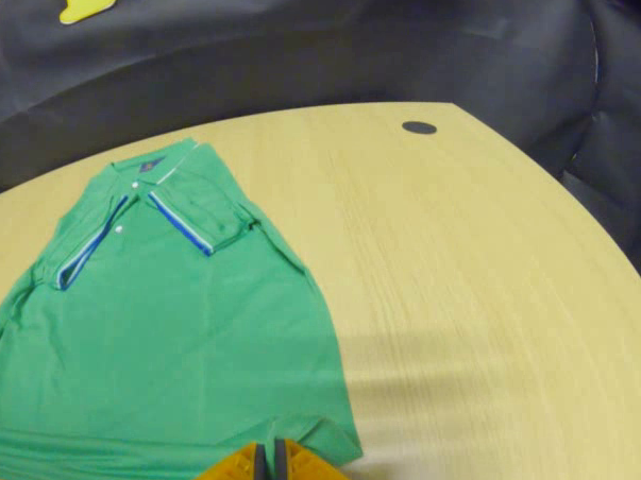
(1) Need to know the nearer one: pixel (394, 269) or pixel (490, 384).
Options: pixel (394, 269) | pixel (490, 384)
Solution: pixel (490, 384)
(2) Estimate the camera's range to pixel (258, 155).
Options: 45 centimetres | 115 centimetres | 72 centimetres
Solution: 45 centimetres
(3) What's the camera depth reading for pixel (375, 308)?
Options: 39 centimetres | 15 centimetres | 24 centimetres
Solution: 24 centimetres
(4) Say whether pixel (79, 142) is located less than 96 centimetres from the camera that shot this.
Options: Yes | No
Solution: Yes
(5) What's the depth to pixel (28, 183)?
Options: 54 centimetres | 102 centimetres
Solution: 54 centimetres
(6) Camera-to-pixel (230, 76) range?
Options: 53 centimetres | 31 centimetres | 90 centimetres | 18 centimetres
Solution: 53 centimetres
